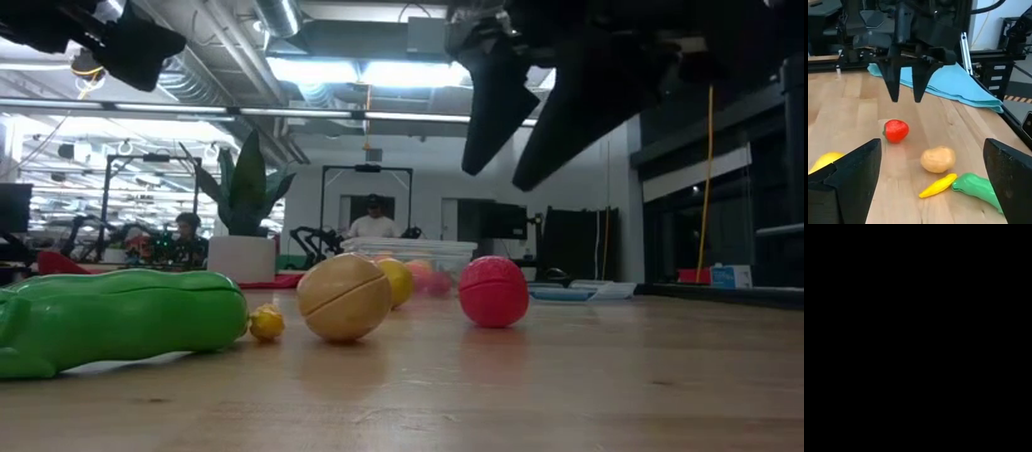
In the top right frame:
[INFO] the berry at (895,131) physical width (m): 0.046
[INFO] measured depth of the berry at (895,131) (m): 0.369
